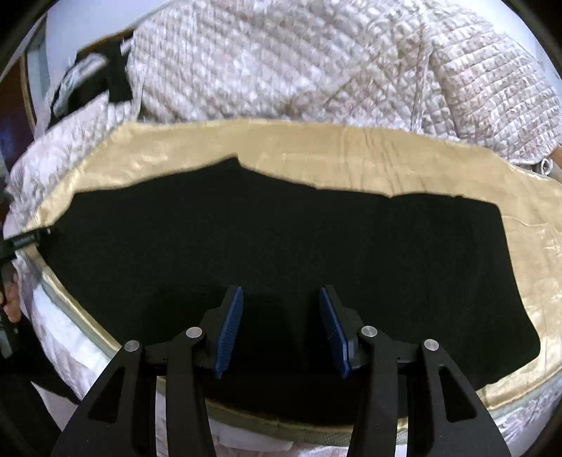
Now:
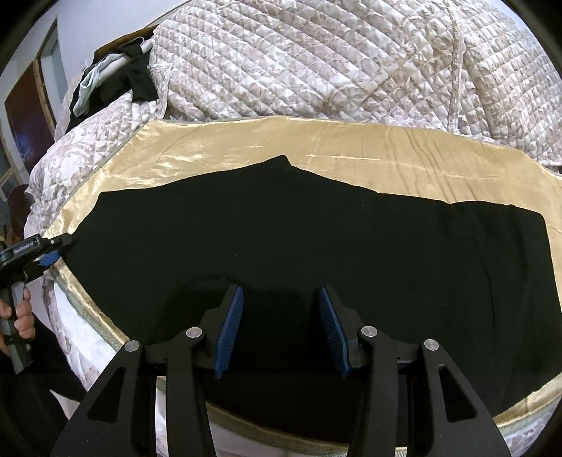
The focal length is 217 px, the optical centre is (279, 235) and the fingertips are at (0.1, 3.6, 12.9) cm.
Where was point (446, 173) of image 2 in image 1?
[398, 169]
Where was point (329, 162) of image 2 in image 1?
[279, 160]
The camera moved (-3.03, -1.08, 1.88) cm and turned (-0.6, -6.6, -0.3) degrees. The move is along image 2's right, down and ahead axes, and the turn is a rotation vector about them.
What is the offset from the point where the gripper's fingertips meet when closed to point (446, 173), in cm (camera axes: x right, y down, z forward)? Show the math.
Match in image 1: (398, 169)
Lens distortion: too large to triangulate
Depth by eye: about 21.5 cm
Right of the camera: about 22.3 cm
Down from the camera: about -8.3 cm
From the fingertips = (right, down, depth) - fingertips = (22.3, -8.3, 21.5) - (0.1, 3.6, 12.9) = (22.2, -11.9, 8.6) cm
Between the fingers? no
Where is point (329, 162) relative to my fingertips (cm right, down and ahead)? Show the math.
Match in image 1: (279, 160)
Lens distortion: too large to triangulate
Depth by eye: about 25.8 cm
Right of the camera: about 6.3 cm
Down from the camera: about -9.3 cm
From the fingertips = (right, down, depth) - fingertips = (6.3, -9.3, 25.8) - (0.1, 3.6, 12.9) = (6.2, -12.9, 12.9) cm
Between the fingers? no
